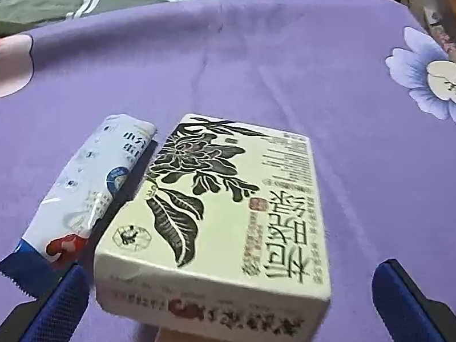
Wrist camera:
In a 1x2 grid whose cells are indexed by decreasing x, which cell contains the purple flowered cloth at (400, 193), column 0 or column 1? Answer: column 0
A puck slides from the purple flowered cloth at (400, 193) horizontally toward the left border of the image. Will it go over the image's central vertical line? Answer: yes
